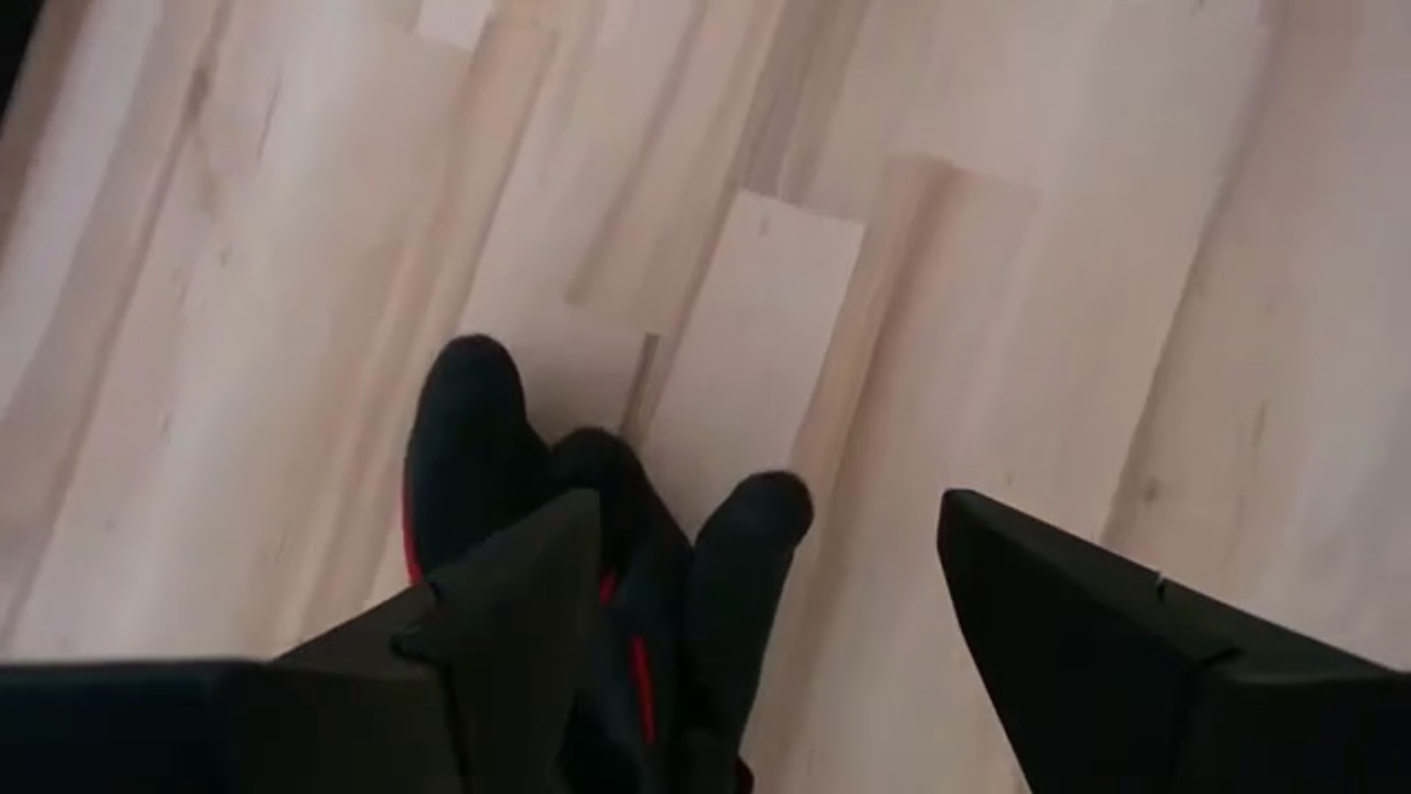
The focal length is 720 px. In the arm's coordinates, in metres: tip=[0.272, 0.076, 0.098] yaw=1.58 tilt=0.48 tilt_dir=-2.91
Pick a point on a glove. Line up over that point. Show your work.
Glove: pixel (741, 578)
Going straight down, the gripper lands at: (783, 515)
Error right in the image ≈ -0.010 m
Error up in the image ≈ -0.015 m
Image right, in the arm's axes = (cos(yaw), sin(yaw)) = (cos(1.58), sin(1.58)) = (-0.009, 1.000)
Image up, in the arm's axes = (-sin(yaw), cos(yaw)) = (-1.000, -0.009)
Move = error right * image right + error up * image up = -0.010 * (-0.009, 1.000) + (-0.015) * (-1.000, -0.009) = (0.015, -0.010) m
Target = tip + move = (0.272, 0.076) + (0.015, -0.010) = (0.287, 0.066) m
Length of the move = sqrt(0.015^2 + (-0.010)^2) = 0.018 m
Already lined up (within 0.02 m)? 0.018 < 0.02, so yes
